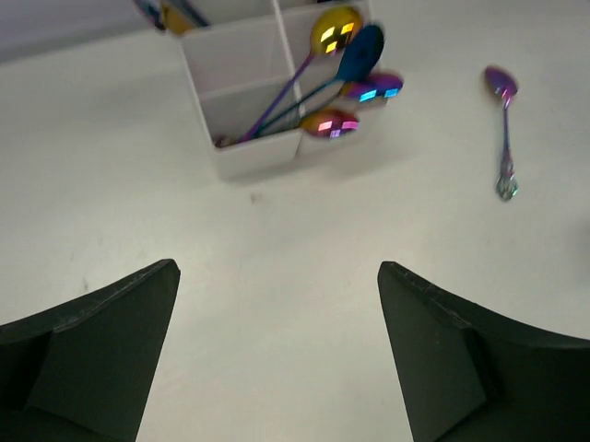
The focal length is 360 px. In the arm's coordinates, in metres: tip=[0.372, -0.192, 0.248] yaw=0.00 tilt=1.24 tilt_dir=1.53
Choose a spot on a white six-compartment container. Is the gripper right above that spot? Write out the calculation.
White six-compartment container: pixel (242, 59)
Going straight down, the gripper lands at: (255, 320)
Offset right in the image ≈ -0.027 m
Offset up in the image ≈ 0.247 m
Image right, in the arm's axes = (cos(yaw), sin(yaw)) = (cos(0.00), sin(0.00)) = (1.000, 0.000)
Image up, in the arm's axes = (-sin(yaw), cos(yaw)) = (0.000, 1.000)
Move = offset right · image right + offset up · image up = -0.027 · (1.000, 0.000) + 0.247 · (0.000, 1.000) = (-0.027, 0.247) m
New position = tip + move = (0.372, -0.192) + (-0.027, 0.247) = (0.345, 0.055) m
Distance to move = √((-0.027)² + 0.247²) = 0.248 m
Lined up (within 0.02 m)? 0.248 ≥ 0.02, so no
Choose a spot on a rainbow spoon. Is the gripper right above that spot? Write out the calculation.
Rainbow spoon: pixel (336, 27)
Going straight down, the gripper lands at: (255, 320)
Offset right in the image ≈ 0.056 m
Offset up in the image ≈ 0.241 m
Image right, in the arm's axes = (cos(yaw), sin(yaw)) = (cos(0.00), sin(0.00)) = (1.000, 0.000)
Image up, in the arm's axes = (-sin(yaw), cos(yaw)) = (0.000, 1.000)
Move = offset right · image right + offset up · image up = 0.056 · (1.000, 0.000) + 0.241 · (0.000, 1.000) = (0.056, 0.241) m
New position = tip + move = (0.372, -0.192) + (0.056, 0.241) = (0.428, 0.049) m
Distance to move = √(0.056² + 0.241²) = 0.247 m
Lined up (within 0.02 m)? 0.247 ≥ 0.02, so no
